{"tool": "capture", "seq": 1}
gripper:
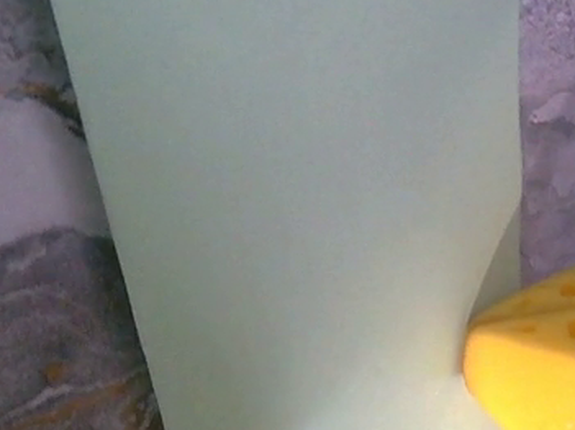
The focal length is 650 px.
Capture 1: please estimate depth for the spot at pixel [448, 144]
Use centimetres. About 12.8 centimeters.
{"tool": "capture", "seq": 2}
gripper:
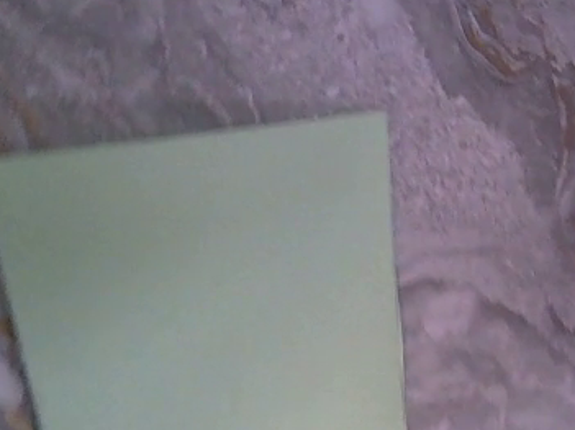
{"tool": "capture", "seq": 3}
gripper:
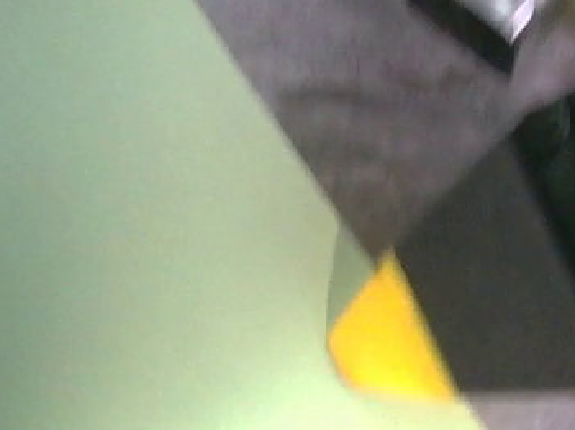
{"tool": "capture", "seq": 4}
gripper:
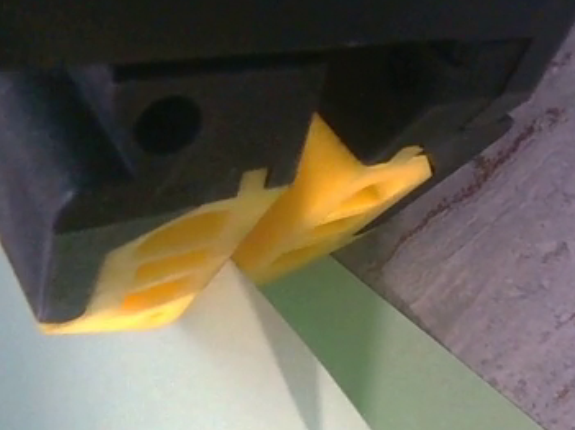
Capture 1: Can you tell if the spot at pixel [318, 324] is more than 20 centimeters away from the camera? nope
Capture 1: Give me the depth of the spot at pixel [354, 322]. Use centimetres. Estimated at 11.9 centimeters.
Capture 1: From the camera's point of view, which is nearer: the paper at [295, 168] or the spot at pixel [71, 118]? the spot at pixel [71, 118]
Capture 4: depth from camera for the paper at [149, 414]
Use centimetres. That's 14.6 centimeters.
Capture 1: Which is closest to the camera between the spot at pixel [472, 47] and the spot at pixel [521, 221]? Going with the spot at pixel [472, 47].
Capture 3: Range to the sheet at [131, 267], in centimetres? Close to 17.5 centimeters.
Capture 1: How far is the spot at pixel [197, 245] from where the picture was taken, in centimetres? Close to 9.5 centimeters.
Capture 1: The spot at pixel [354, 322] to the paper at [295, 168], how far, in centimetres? It's about 3.3 centimeters.
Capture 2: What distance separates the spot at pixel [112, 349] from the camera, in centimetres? Estimated at 13.7 centimeters.
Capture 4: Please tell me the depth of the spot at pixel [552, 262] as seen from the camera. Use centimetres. 11.4 centimeters or so.
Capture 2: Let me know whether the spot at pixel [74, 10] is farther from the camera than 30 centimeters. nope
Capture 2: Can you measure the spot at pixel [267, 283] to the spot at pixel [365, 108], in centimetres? 5.2 centimeters
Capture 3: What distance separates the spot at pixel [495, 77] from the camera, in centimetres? Its depth is about 24.0 centimeters.
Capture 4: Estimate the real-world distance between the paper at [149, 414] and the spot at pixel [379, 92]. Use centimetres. It's about 10.1 centimeters.
